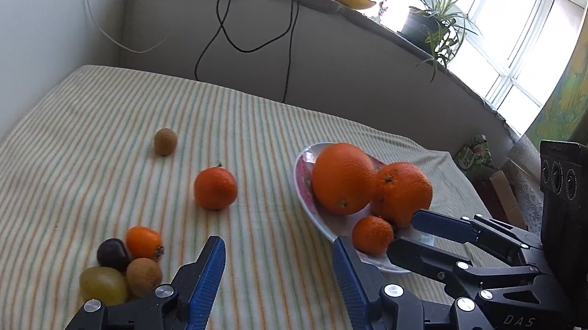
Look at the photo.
Question: First claim: the plant is closer to the camera than the brown kiwi. Second claim: the brown kiwi is closer to the camera than the plant. Which should be accepted, the first claim or the second claim?
Answer: the second claim

Question: Would a coin placed midway between the plant and the mandarin at (215, 188) be on the right of the mandarin at (215, 188) in the photo?
Answer: yes

Question: In a depth visualization where nearer surfaces are drawn brighter, which would appear darker, the brown kiwi or the plant?
Answer: the plant

Question: Dragging the plant to the left in the image: away from the centre or toward the centre?
Answer: toward the centre

